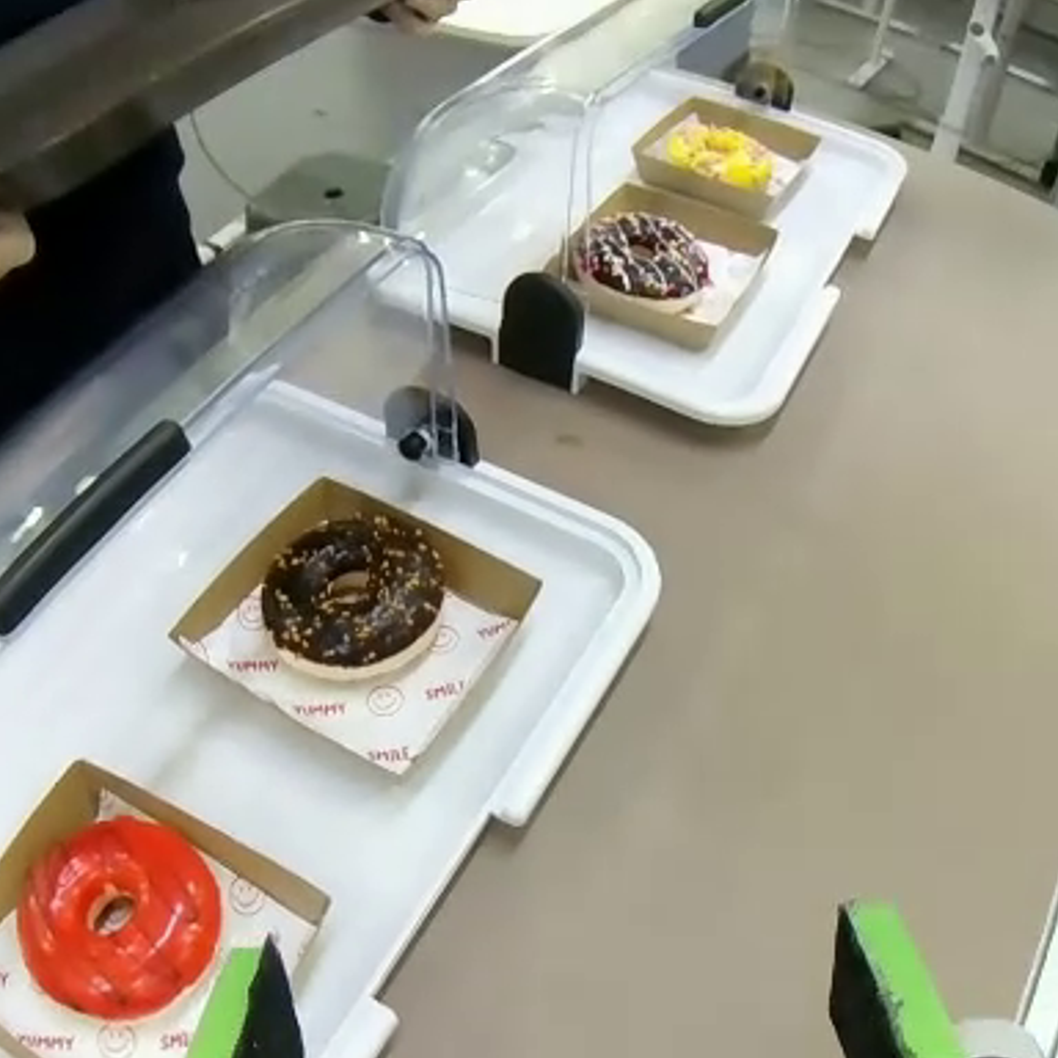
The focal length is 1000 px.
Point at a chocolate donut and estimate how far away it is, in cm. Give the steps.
Location: (354, 593)
Edges: (263, 595), (442, 595)
Size in the image = 442 - 263 = 179 px
True size ≈ 9.0 cm
Depth = focal length · true size / size in the image = 1000 · 9.0 / 179 = 50.3 cm
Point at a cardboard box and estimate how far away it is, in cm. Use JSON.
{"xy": [794, 144], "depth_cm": 81.0}
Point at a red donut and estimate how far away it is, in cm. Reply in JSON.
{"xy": [119, 905], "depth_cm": 39.8}
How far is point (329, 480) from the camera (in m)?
0.528
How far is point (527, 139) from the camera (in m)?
0.551
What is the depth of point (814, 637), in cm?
53.2
